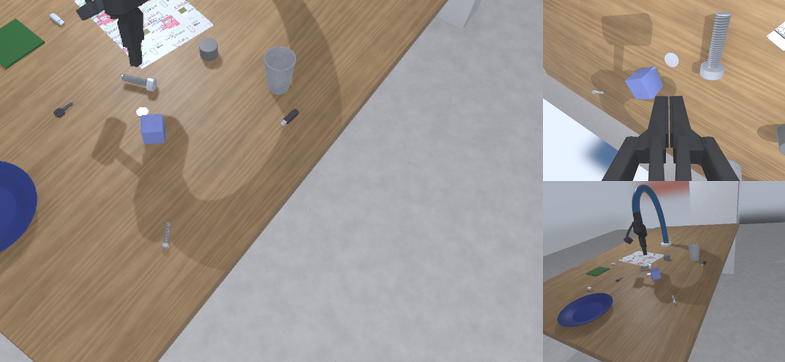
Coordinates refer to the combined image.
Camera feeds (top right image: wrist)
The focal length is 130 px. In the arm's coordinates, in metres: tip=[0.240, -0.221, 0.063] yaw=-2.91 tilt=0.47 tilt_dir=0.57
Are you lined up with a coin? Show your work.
Coin: at (671, 59)
Where the gripper would land: (698, 56)
Error right in the picture ≈ -0.042 m
Error up in the picture ≈ -0.013 m
Picture right, in the arm's axes = (cos(yaw), sin(yaw)) = (cos(-2.91), sin(-2.91)) = (-0.973, -0.230)
Picture up, in the arm's axes = (-sin(yaw), cos(yaw)) = (0.230, -0.973)
Move = error right × picture right + error up × picture up = -0.042 × (-0.973, -0.230) + (-0.013) × (0.230, -0.973) = (0.038, 0.022) m
New position = tip + move = (0.240, -0.221) + (0.038, 0.022) = (0.278, -0.199) m
Distance to move = √(0.038² + 0.022²) = 0.044 m
Lined up (within 0.02 m)? 0.044 ≥ 0.02, so no
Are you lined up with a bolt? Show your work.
Bolt: at (716, 48)
Where the gripper would land: (698, 56)
Error right in the picture ≈ 0.023 m
Error up in the picture ≈ 0.025 m
Picture right, in the arm's axes = (cos(yaw), sin(yaw)) = (cos(-2.91), sin(-2.91)) = (-0.973, -0.230)
Picture up, in the arm's axes = (-sin(yaw), cos(yaw)) = (0.230, -0.973)
Move = error right × picture right + error up × picture up = 0.023 × (-0.973, -0.230) + 0.025 × (0.230, -0.973) = (-0.017, -0.030) m
New position = tip + move = (0.240, -0.221) + (-0.017, -0.030) = (0.223, -0.251) m
Distance to move = √((-0.017)² + (-0.030)²) = 0.034 m
Lined up (within 0.02 m)? 0.034 ≥ 0.02, so no
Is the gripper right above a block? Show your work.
Block: at (644, 83)
Where the gripper would land: (698, 56)
Error right in the picture ≈ -0.073 m
Error up in the picture ≈ -0.043 m
Picture right, in the arm's axes = (cos(yaw), sin(yaw)) = (cos(-2.91), sin(-2.91)) = (-0.973, -0.230)
Picture up, in the arm's axes = (-sin(yaw), cos(yaw)) = (0.230, -0.973)
Move = error right × picture right + error up × picture up = -0.073 × (-0.973, -0.230) + (-0.043) × (0.230, -0.973) = (0.061, 0.059) m
New position = tip + move = (0.240, -0.221) + (0.061, 0.059) = (0.301, -0.162) m
Distance to move = √(0.061² + 0.059²) = 0.085 m
Lined up (within 0.02 m)? 0.085 ≥ 0.02, so no
